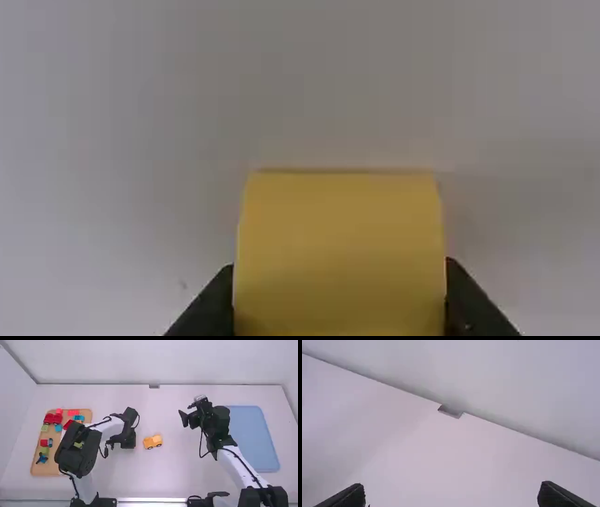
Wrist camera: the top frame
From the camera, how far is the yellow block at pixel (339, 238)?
~3.2in

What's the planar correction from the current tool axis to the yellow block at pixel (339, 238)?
left: 0.0in, up: 0.7in

